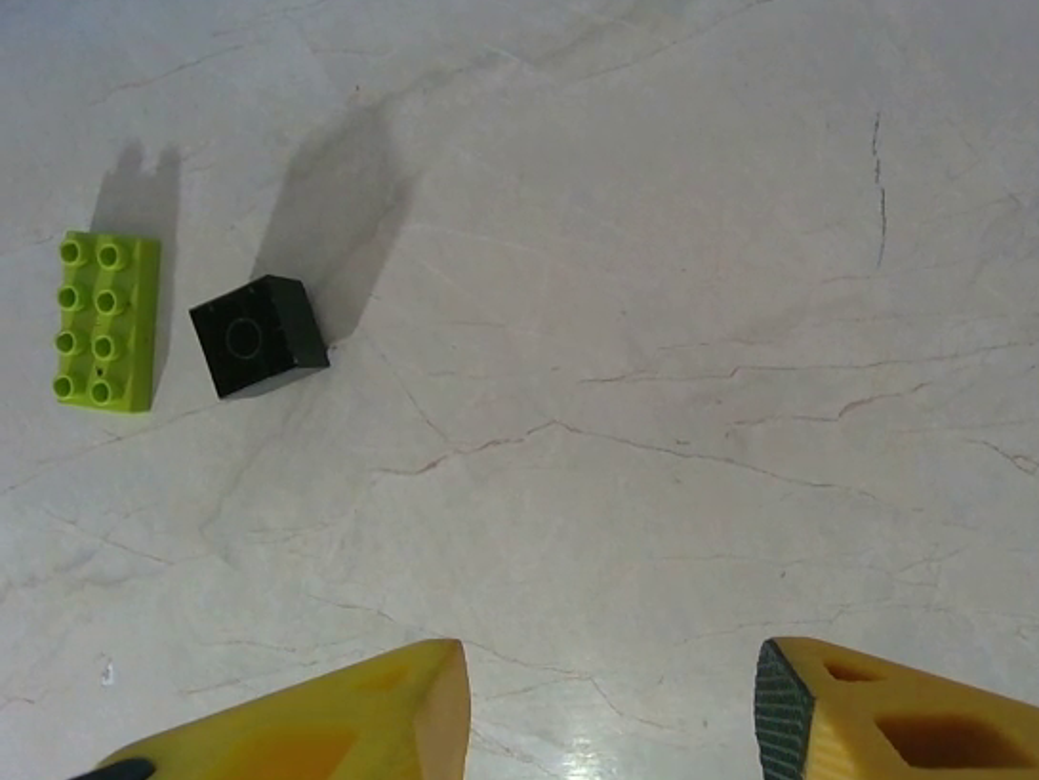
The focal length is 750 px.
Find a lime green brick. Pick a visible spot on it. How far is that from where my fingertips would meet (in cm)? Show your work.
Where the fingertips would meet: at (613, 679), depth ≈ 9.3 cm
Lime green brick: at (111, 271), depth ≈ 26.4 cm
Forward = object depth − fingertip depth = 26.4 − 9.3 = 17.1 cm
Right of the fingertips ≈ -17.6 cm
Down from the fingertips ≈ -8.0 cm
Straight-line distance = √(forward² + right² + down²) = √(17.1² + (-17.6)² + (-8.0)²) = 25.8 cm
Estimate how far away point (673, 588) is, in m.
0.243
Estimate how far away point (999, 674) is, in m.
0.226
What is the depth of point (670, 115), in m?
0.234
